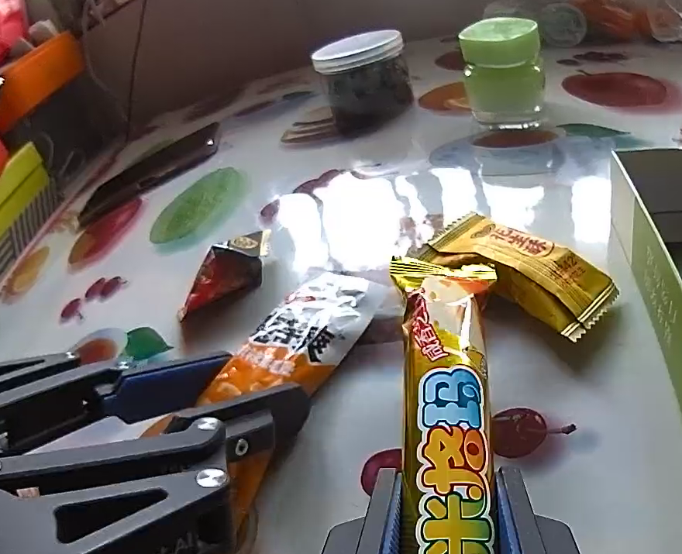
Prompt: From the camera's viewpoint, is pixel (102,71) closer in than the orange pouch @ (297,342)?
Response: No.

Prompt: Quick check: how far is the long gold snack bar @ (445,390) from the green box @ (677,327)? Report lengths in inches. Just the number.
Response: 3.0

Prompt: Need depth of the long gold snack bar @ (445,390) from the camera. Report lengths in inches. Just the number.
Response: 4.5

Prompt: Say which is nearer to the lens: the green box @ (677,327) or pixel (326,488).
Response: green box @ (677,327)

Prompt: camera to pixel (583,21) distance pls
Report lengths in inches. Just the number.
Response: 14.9

Prompt: Compute the depth of pixel (243,195) in camera coordinates. Report lengths in inches. Just the number.
Response: 12.9

